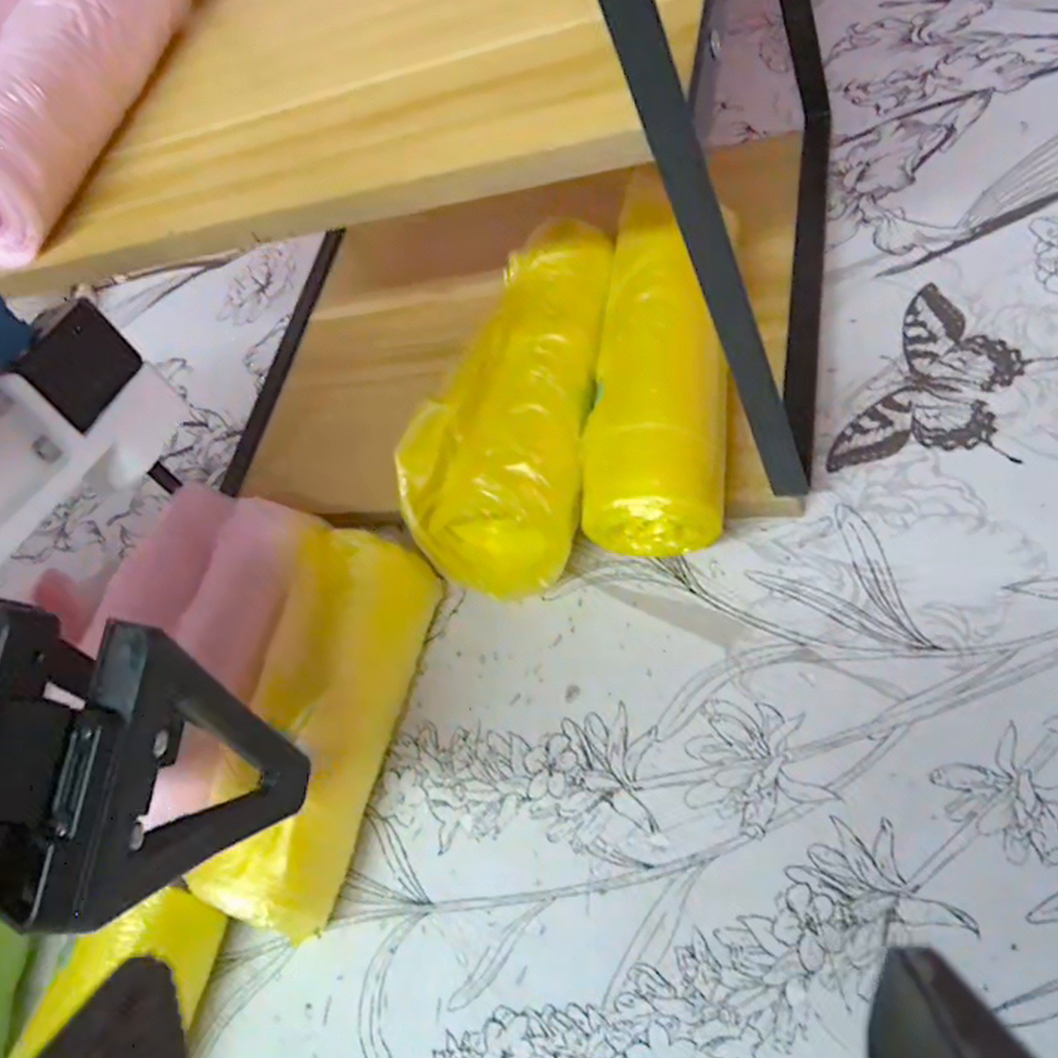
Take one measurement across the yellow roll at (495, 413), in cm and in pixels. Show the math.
Real size ≈ 13.3 cm
Endpoints: (474, 587), (516, 253)
Size in pixels = √((516 − 474)² + (587 − 253)²) = 337 px
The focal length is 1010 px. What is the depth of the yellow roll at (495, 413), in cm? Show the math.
Depth = focal length × real size / size in pixels = 1010 × 13.3 / 337 = 39.9 cm
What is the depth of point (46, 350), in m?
0.405
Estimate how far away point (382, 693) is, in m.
0.382
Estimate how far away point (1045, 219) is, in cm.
41.1
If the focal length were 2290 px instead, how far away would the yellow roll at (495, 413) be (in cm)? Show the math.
Depth = focal length × real size / size in pixels = 2290 × 13.3 / 337 = 90.4 cm
